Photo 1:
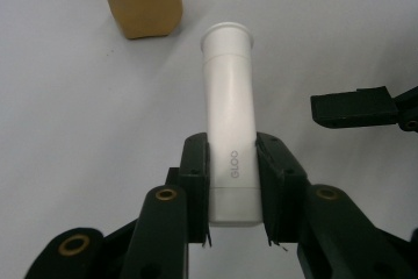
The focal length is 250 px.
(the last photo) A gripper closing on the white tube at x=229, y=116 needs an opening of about 1.6 centimetres.
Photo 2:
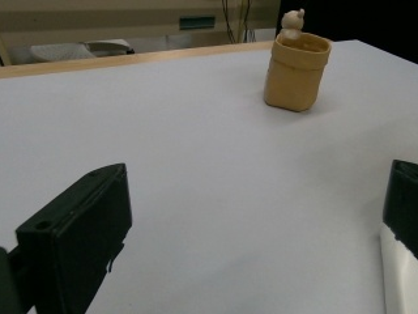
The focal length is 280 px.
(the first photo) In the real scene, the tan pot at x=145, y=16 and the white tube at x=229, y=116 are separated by 17.5 centimetres, point to point.
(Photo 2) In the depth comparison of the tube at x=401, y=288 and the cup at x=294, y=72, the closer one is the tube.
